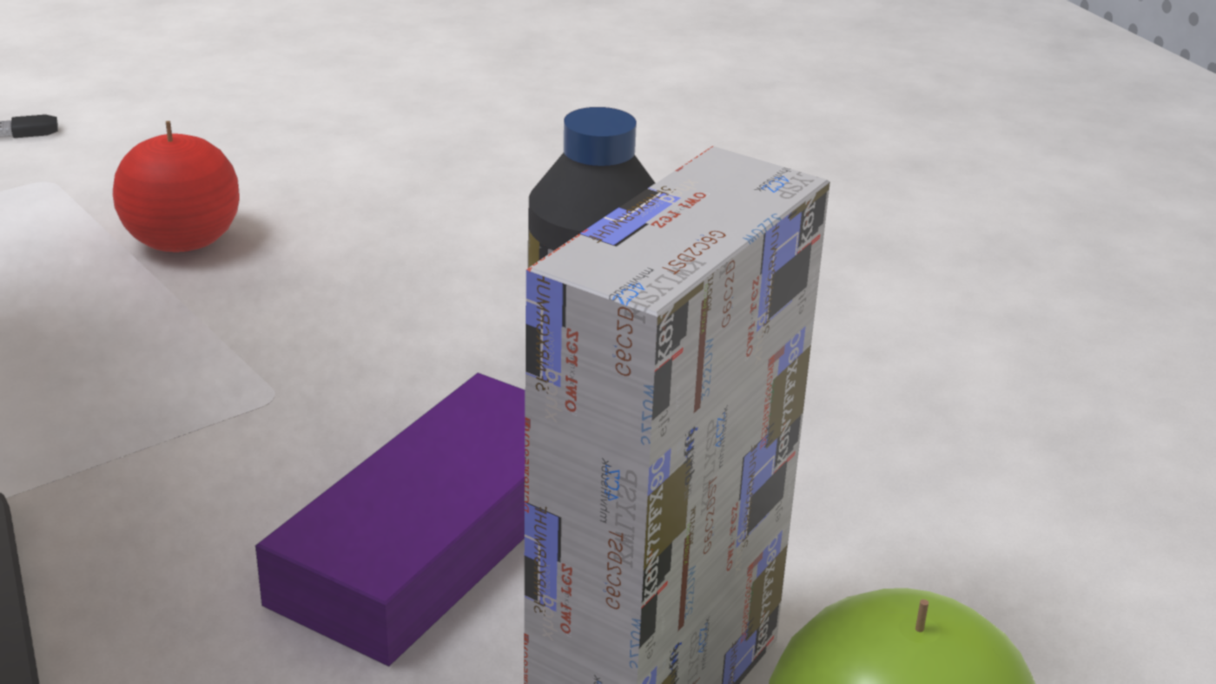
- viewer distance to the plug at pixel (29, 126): 0.892 metres
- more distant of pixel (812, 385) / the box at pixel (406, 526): pixel (812, 385)
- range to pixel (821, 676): 0.452 metres
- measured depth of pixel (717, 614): 0.501 metres
